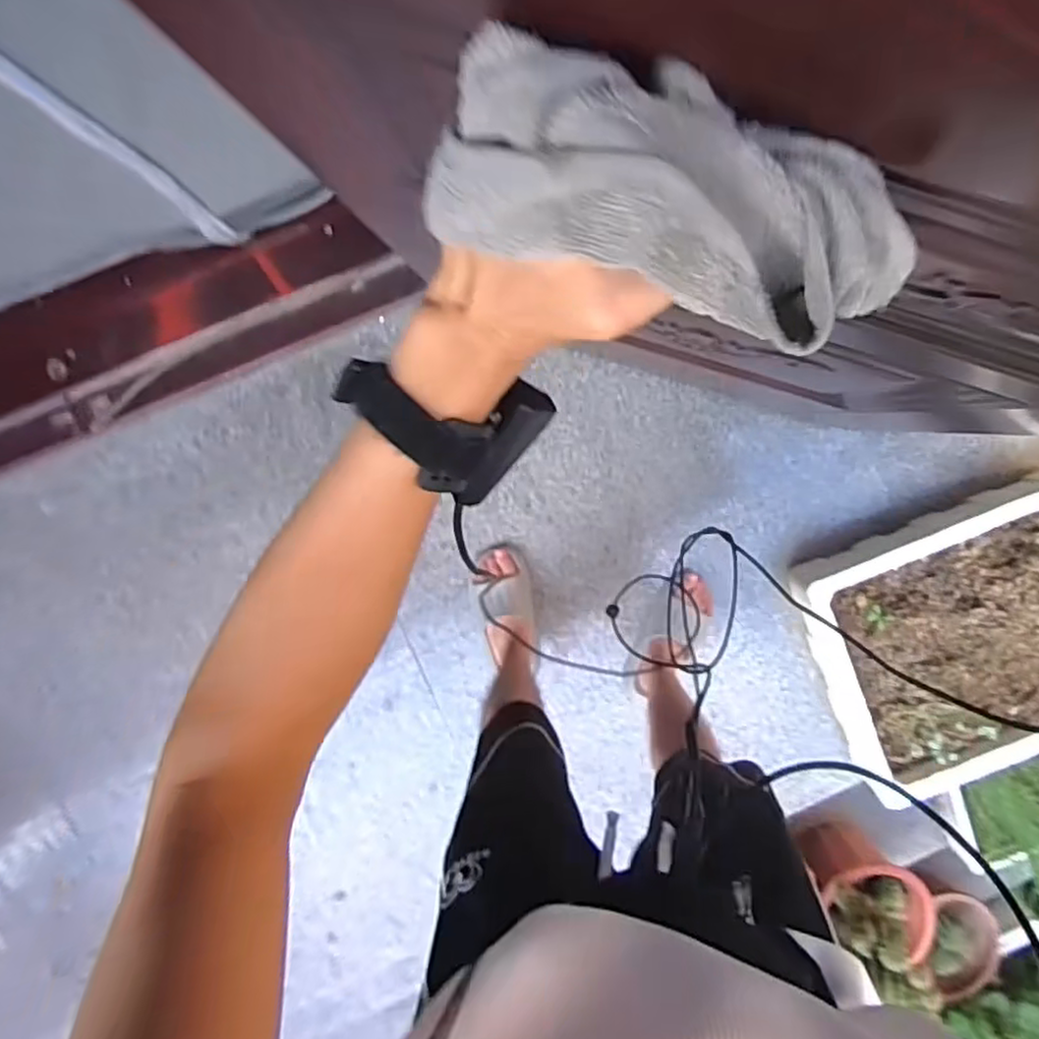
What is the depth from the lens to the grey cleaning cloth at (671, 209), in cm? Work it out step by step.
Opposite edges: (454, 120), (915, 266)
Actual size parallel to the image plane ≈ 16.3 cm
Size in the image = √((915 − 454)² + (266 − 120)²) = 484 px
Focal length ≈ 700 px
Depth = focal length × actual size / size in the image = 700 × 16.3 / 484 = 23.6 cm
